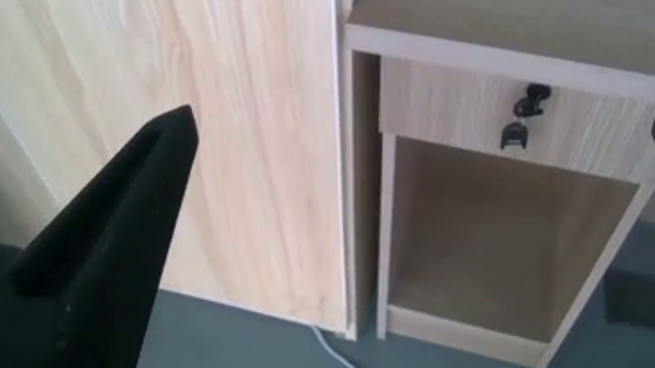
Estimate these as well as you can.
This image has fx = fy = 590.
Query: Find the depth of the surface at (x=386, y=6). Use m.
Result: 0.522 m
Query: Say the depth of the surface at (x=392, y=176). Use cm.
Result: 69.4 cm
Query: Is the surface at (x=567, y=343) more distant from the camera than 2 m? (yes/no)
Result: no
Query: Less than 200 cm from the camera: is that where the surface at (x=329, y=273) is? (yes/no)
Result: yes
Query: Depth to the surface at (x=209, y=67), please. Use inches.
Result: 23.6 in
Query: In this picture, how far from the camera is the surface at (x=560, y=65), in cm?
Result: 47.5 cm
